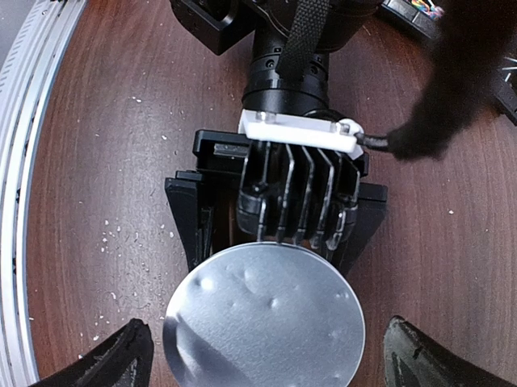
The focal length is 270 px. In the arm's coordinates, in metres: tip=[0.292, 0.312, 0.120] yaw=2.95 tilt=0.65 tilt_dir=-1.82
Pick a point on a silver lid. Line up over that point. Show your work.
Silver lid: at (264, 314)
Spot straight below the gripper: (266, 333)
Gap right in the image ≈ -0.001 m
Gap up in the image ≈ 0.008 m
Image right, in the arm's axes = (cos(yaw), sin(yaw)) = (cos(2.95), sin(2.95)) = (-0.982, 0.190)
Image up, in the arm's axes = (-sin(yaw), cos(yaw)) = (-0.190, -0.982)
Move = gap right * image right + gap up * image up = -0.001 * (-0.982, 0.190) + 0.008 * (-0.190, -0.982) = (-0.001, -0.008) m
Target = tip + move = (0.292, 0.312) + (-0.001, -0.008) = (0.291, 0.304) m
Distance to move = sqrt((-0.001)^2 + (-0.008)^2) = 0.008 m
Lined up before moving (within 0.02 m)? 0.008 < 0.02, so yes
